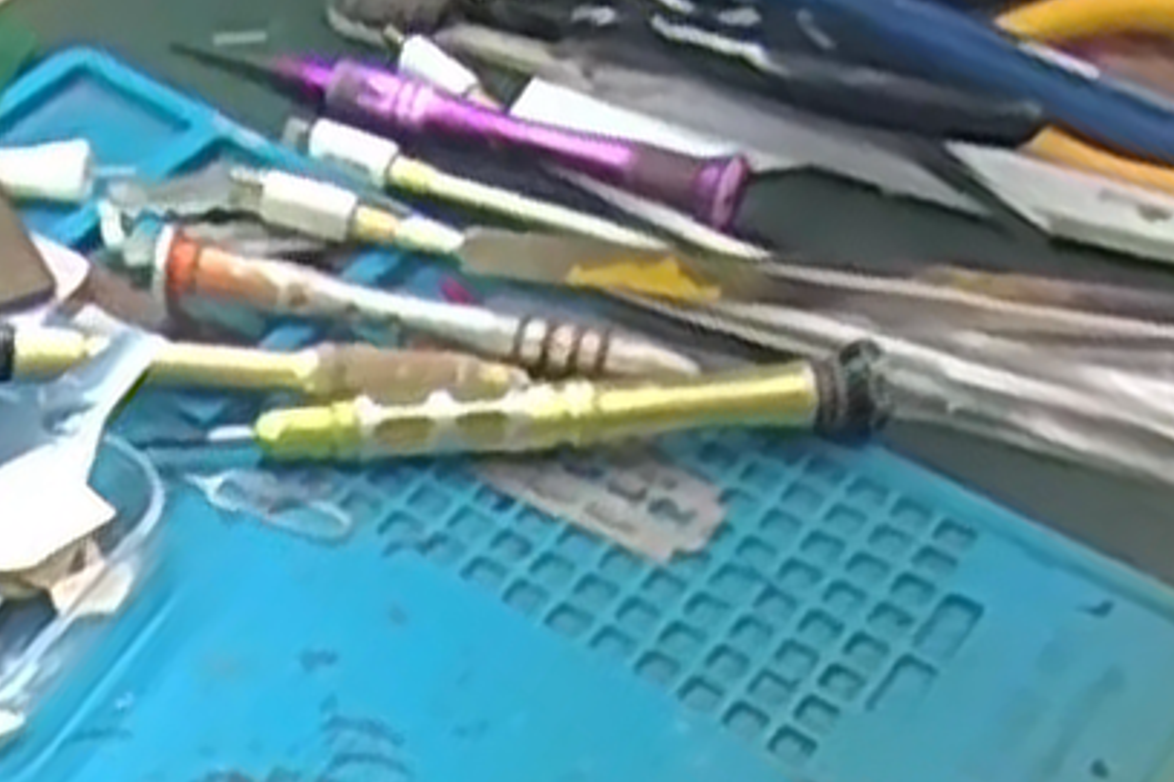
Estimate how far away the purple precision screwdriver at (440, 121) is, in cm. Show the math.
Opposite edges: (179, 51), (746, 195)
Physical size across the view ≈ 11.3 cm
Size in the image = √((746 − 179)² + (195 − 51)²) = 585 px
Focal length ≈ 2170 px
Distance from the camera = focal length × physical size ÷ size in the image = 2170 × 11.3 ÷ 585 = 41.9 cm
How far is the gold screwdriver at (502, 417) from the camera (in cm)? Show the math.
Opposite edges: (203, 436), (884, 399)
Physical size across the view ≈ 11.2 cm
Size in the image = √((884 − 203)² + (436 − 399)²) = 682 px
Distance from the camera = focal length × physical size ÷ size in the image = 2170 × 11.2 ÷ 682 = 35.6 cm
